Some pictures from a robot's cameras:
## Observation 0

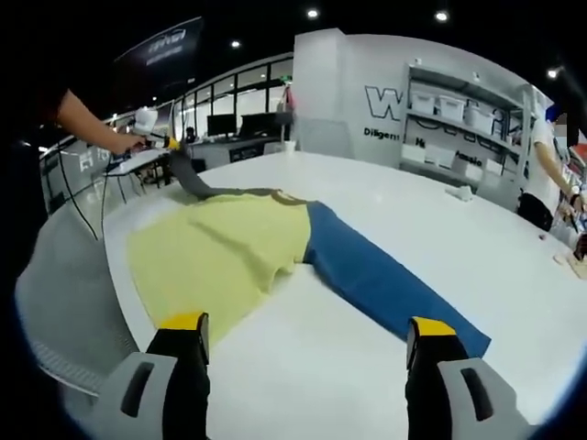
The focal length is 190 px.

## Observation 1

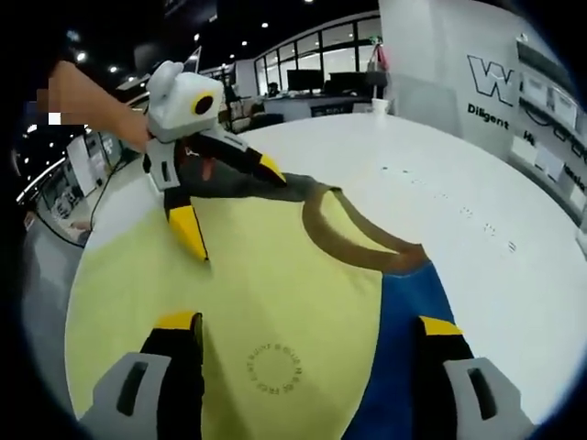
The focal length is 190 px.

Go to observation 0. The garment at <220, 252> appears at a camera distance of thirty centimetres.
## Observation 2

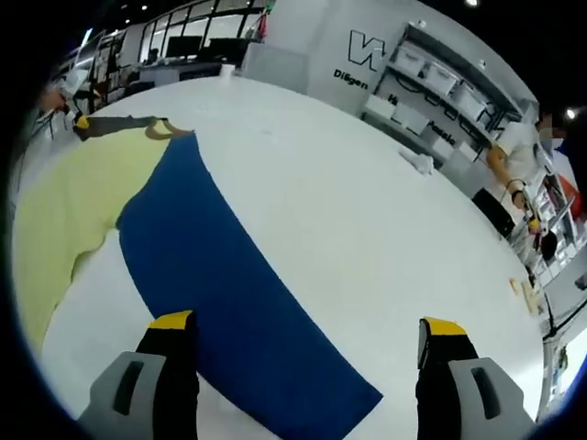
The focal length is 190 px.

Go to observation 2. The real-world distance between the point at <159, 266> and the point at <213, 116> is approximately thirty-seven centimetres.
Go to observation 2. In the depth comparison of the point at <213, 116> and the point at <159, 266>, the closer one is the point at <159, 266>.
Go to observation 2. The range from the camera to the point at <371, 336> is sixteen centimetres.
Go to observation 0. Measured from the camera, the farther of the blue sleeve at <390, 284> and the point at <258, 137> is the point at <258, 137>.
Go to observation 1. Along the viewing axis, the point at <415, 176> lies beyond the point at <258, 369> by seventeen centimetres.
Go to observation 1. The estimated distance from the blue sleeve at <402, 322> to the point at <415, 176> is twenty-four centimetres.
